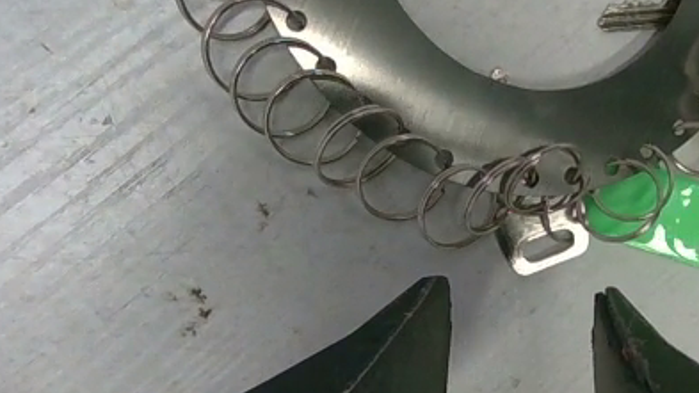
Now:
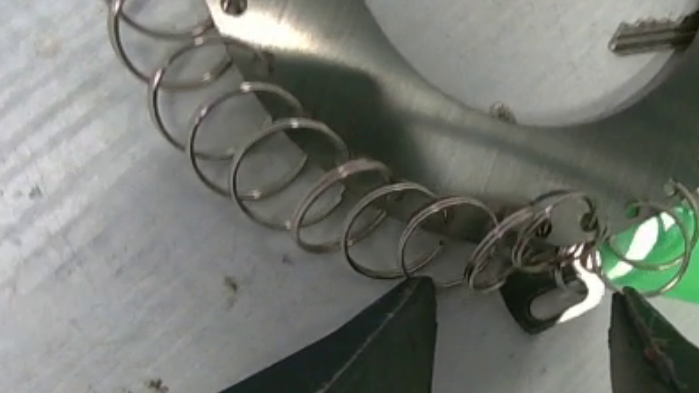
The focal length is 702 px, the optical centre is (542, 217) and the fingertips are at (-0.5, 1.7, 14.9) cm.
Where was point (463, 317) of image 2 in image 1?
[461, 257]
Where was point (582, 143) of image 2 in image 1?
[570, 106]
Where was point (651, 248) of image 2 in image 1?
[629, 202]
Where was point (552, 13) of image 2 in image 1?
out of view
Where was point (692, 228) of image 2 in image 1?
[666, 186]
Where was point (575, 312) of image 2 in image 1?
[561, 258]
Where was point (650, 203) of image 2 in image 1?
[628, 161]
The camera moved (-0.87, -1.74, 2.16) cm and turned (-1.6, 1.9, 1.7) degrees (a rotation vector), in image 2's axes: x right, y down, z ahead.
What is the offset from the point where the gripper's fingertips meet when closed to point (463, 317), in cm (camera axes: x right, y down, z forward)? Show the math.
In image 1: (461, 257)
Lens distortion: small
With the camera's turn undone = (461, 257) rotated by (1.6, -1.9, -1.7) degrees = (438, 240)
Shift in y = 240 − 317 = -77 px
Pixels from centre = 240 − 217 = 23 px
Depth = (focal length × move down − pixels from centre × move ahead) / shift = (702 × (-1.74) − 23 × 2.16) / (-77) = (-1221.48 − 49.68) / (-77) = -1271.16 / (-77) = 16.5 cm
Right of the camera = (x − centre x) × depth / focal length = (463 − 542) × 16.5 / 702 = -1.9 cm
Down from the camera = (y − centre y) × depth / focal length = (317 − 217) × 16.5 / 702 = 2.4 cm
Offset = (right, down, depth) − fingertips = (-1.9, 2.4, 16.5) − (-0.5, 1.7, 14.9) = (-1.4, 0.7, 1.6) cm
Between the fingers? maybe
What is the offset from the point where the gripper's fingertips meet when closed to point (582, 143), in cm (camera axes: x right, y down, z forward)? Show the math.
In image 1: (570, 106)
Lens distortion: small
With the camera's turn undone = (570, 106) rotated by (1.6, -1.9, -1.7) degrees = (543, 85)
Shift in y = 85 − 143 = -58 px
Pixels from centre = 85 − 217 = -132 px
Depth = (focal length × move down − pixels from centre × move ahead) / shift = (702 × (-1.74) − (-132) × 2.16) / (-58) = (-1221.48 − (-285.12)) / (-58) = -936.36 / (-58) = 16.1 cm
Right of the camera = (x − centre x) × depth / focal length = (582 − 542) × 16.1 / 702 = 0.9 cm
Down from the camera = (y − centre y) × depth / focal length = (143 − 217) × 16.1 / 702 = -1.7 cm
Offset = (right, down, depth) − fingertips = (0.9, -1.7, 16.1) − (-0.5, 1.7, 14.9) = (1.4, -3.4, 1.2) cm
Between the fingers? no
